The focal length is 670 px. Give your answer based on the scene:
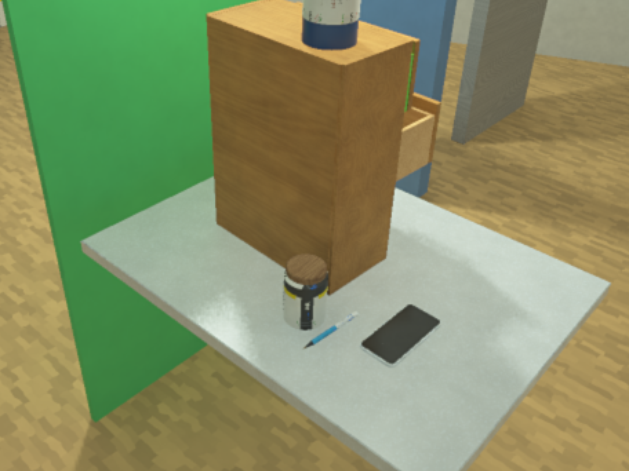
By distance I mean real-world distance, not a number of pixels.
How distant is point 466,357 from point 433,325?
0.257 feet

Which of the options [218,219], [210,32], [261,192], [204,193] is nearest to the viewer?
[210,32]

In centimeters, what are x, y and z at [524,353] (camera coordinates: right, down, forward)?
(34.5, 19.3, 112.3)

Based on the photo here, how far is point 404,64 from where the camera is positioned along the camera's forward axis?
3.522 ft

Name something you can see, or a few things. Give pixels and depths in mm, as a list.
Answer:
- phone (400,335): 1132 mm
- jar (305,292): 1086 mm

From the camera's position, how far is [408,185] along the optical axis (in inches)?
103.52

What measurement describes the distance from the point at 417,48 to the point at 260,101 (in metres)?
0.277

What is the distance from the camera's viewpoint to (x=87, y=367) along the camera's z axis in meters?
1.601

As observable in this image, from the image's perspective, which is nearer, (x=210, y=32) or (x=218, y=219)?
(x=210, y=32)

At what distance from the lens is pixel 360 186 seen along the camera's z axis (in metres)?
1.136

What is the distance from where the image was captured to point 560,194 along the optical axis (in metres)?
2.713

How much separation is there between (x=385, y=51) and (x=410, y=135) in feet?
0.768

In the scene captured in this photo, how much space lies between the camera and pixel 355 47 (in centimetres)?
102.7

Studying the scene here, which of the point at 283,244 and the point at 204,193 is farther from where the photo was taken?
the point at 204,193

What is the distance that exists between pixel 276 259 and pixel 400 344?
304 mm

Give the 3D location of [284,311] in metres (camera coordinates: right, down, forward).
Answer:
(-0.050, 0.129, 1.140)

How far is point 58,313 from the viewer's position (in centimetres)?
202.7

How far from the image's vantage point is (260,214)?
1262 mm
